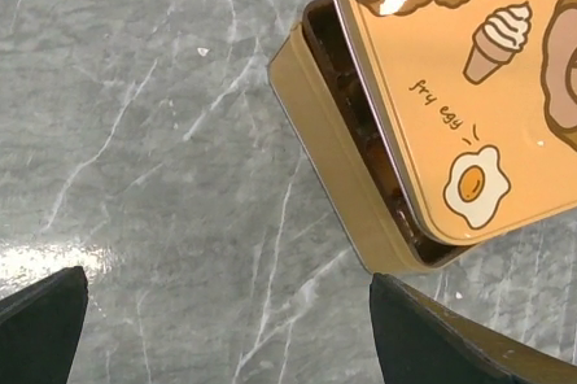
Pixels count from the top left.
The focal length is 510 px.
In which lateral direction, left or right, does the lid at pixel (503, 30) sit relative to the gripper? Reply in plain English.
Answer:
The lid at pixel (503, 30) is positioned to the gripper's right.
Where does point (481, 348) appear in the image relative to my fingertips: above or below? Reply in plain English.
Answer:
Point (481, 348) appears below the fingertips in the image.
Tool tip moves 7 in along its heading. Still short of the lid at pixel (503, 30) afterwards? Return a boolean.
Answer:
false
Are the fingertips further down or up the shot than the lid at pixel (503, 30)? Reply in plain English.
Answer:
The fingertips are further down in the shot.
